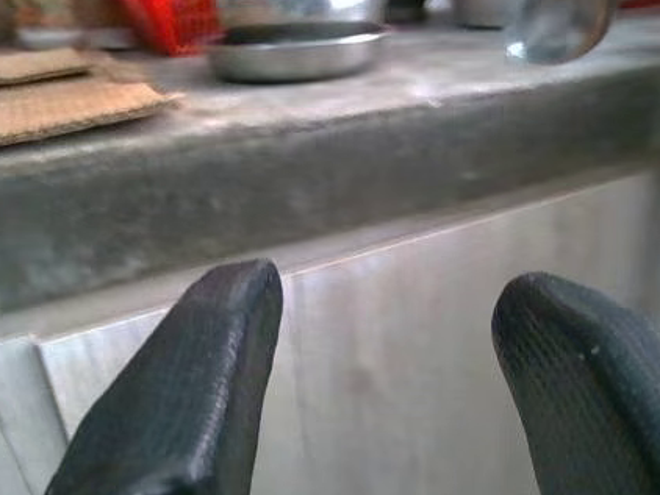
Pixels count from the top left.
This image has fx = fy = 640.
the spot at pixel column 646, row 448 vs the spot at pixel column 11, row 89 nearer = the spot at pixel column 646, row 448
the spot at pixel column 623, row 427/the spot at pixel column 402, row 155 farther from lens = the spot at pixel column 402, row 155
lens-to-spot at pixel column 32, row 487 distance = 390 mm
the spot at pixel column 366, row 473 camera depth = 508 mm
Euclidean distance the spot at pixel column 646, row 448 to the spot at pixel column 366, row 473 = 476 mm
depth to the spot at pixel column 557, row 191 = 482 mm
